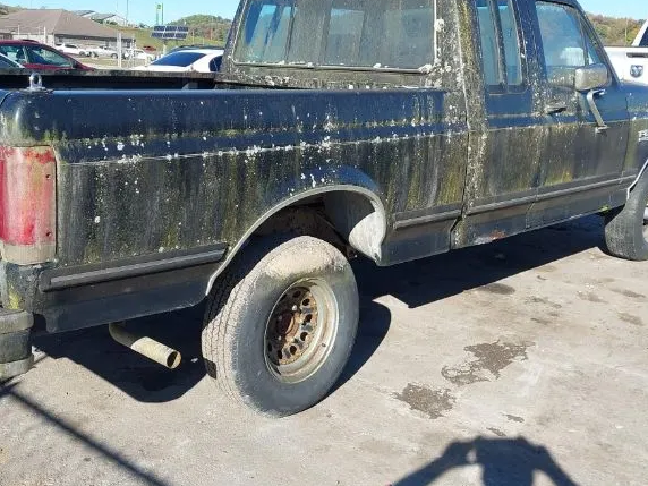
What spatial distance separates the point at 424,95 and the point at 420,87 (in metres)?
0.22

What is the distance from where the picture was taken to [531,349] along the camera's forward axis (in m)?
4.68

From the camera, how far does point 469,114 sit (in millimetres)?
4010

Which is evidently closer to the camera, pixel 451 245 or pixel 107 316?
pixel 107 316

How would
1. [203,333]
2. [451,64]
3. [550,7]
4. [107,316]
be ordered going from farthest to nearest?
[550,7], [451,64], [203,333], [107,316]

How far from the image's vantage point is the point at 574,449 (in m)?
3.56

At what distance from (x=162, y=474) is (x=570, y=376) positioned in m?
2.34

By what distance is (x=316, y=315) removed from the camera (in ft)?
12.2

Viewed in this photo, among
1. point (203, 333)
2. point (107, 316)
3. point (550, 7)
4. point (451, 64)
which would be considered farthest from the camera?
point (550, 7)

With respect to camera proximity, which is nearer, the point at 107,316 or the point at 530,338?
the point at 107,316

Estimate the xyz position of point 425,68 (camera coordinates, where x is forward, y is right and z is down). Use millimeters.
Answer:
(4029, 535, -923)

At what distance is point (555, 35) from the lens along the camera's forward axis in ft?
15.9

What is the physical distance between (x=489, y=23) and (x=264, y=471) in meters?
2.67

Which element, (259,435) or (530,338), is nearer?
(259,435)

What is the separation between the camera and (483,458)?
343 centimetres

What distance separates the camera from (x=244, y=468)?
322 cm

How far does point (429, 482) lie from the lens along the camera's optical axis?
3229mm

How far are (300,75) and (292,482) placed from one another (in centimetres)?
249

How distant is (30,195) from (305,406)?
179 cm

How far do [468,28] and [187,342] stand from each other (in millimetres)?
2339

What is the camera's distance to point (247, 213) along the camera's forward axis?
3060 millimetres

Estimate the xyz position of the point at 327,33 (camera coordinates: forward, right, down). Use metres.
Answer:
(4.57, 0.02, -1.27)

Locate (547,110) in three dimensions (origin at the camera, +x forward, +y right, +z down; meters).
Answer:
(4.56, 1.32, -0.79)
